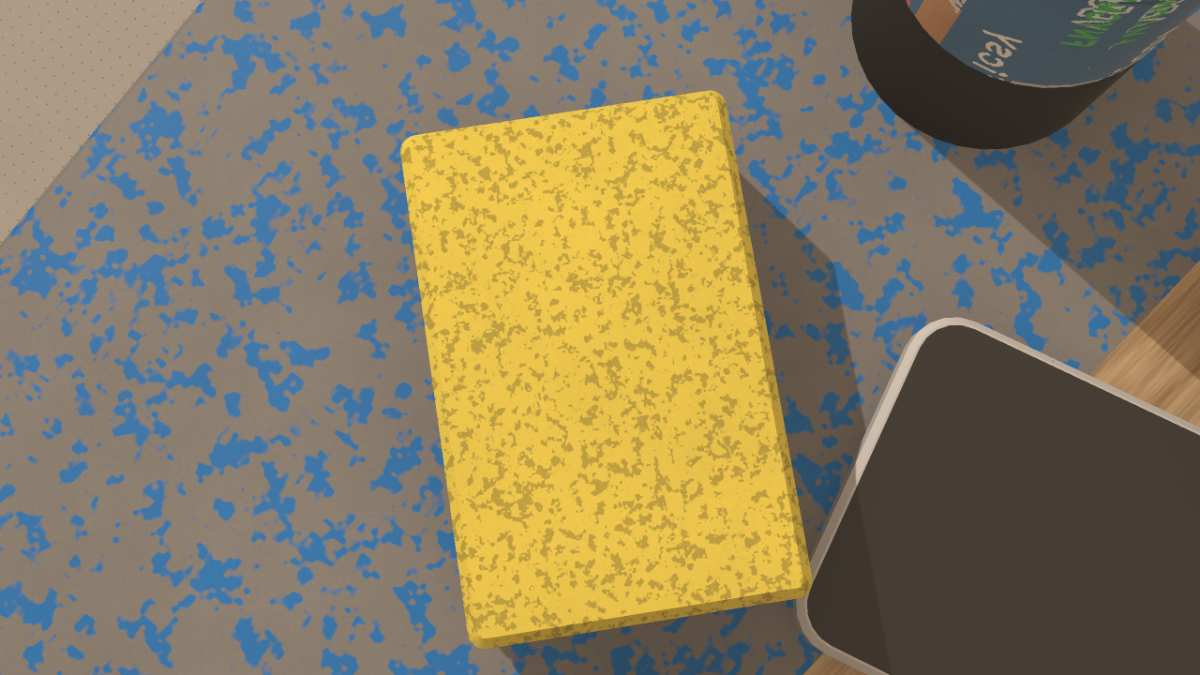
Input: Where along the depth axis is the point at (533, 671), counting from the camera? Use metres.
Output: 0.273
Input: Estimate the camera's range to the sponge near (602, 370). Use metres.
Output: 0.250
Input: I need to know which of the point at (1065, 635) and the point at (1117, 36) is farther from the camera.
Output: point at (1065, 635)
Input: Any idea how far the point at (533, 671) is from the point at (897, 587)? Use metres.
Output: 0.077
Input: What's the distance to the point at (479, 397) from the camera position? Use metres.
Output: 0.249
Input: What's the depth of the point at (818, 434) in this frame? Use metres.
Output: 0.281
Input: From the camera, how far is the point at (897, 587)? Use metres.
Output: 0.268
Input: Could you work out the distance between the point at (1117, 36) and the sponge near (602, 370)? Use metres.
Output: 0.109
